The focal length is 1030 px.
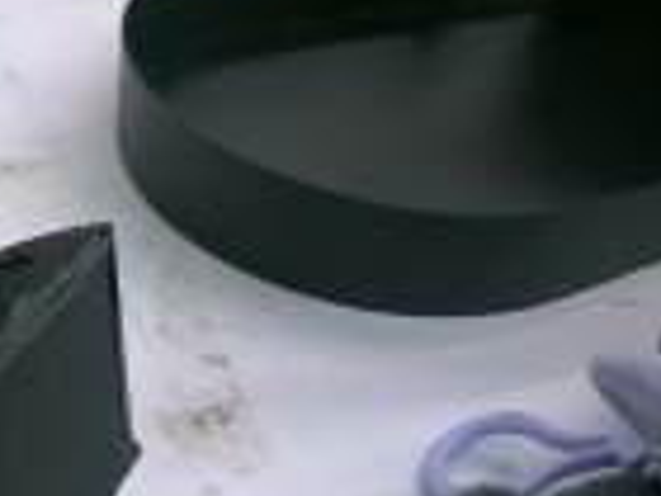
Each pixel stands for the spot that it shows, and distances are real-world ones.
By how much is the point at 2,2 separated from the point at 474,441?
22.6cm

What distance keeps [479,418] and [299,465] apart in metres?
0.040

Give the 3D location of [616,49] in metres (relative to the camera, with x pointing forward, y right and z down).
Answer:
(0.385, 0.109, -0.075)

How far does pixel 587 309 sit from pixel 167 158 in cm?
11.1

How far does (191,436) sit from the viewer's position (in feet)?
0.672

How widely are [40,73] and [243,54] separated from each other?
63 millimetres

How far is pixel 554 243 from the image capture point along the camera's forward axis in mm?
243

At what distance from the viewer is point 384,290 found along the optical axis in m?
0.240

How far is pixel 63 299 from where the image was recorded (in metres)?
0.086

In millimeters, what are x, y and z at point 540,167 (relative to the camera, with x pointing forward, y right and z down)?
(308, 64, -24)

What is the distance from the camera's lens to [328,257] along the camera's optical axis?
0.776 ft

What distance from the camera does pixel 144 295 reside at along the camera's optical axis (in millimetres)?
237

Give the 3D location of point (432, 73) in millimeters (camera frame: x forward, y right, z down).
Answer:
(347, 35, -59)

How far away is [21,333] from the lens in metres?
0.079

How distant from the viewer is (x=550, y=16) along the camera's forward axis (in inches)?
15.90

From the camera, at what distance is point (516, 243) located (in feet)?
0.777
